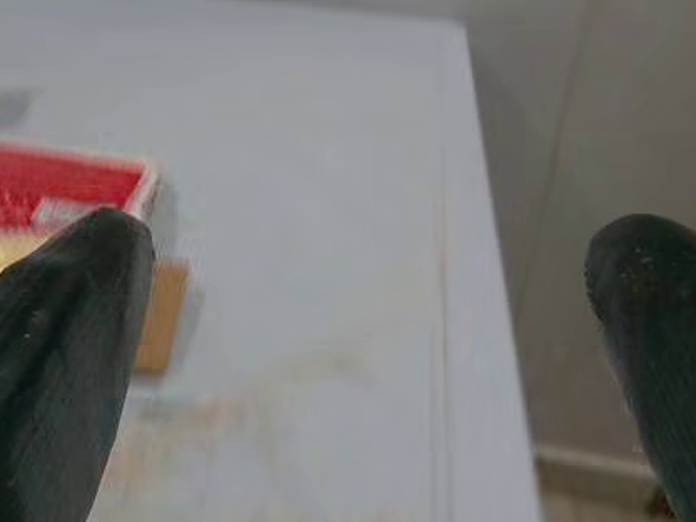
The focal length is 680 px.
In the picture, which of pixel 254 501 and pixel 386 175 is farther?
pixel 386 175

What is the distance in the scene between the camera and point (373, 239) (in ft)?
1.135

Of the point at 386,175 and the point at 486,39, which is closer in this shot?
the point at 386,175

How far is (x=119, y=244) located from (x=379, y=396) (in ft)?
0.589

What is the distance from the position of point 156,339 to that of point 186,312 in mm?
26

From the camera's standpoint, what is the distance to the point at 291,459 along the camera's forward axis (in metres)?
0.224

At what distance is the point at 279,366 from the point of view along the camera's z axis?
10.22 inches

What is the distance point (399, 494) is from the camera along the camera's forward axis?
0.715 feet

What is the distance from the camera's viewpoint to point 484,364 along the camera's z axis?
0.905ft

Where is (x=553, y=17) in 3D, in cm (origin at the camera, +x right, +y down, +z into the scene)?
(25.0, -29.8, 81.6)

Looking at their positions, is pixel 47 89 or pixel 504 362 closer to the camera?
pixel 504 362

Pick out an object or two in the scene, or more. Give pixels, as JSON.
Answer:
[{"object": "carton", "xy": [30, 237]}]

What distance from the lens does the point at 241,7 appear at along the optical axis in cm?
80.0

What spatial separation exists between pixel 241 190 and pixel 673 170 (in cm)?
68.7

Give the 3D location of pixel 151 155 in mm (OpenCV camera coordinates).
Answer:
(-117, -62, 391)

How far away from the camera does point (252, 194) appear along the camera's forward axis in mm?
369

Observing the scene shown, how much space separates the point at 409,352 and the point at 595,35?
2.240ft

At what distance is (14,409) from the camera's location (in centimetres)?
6.1
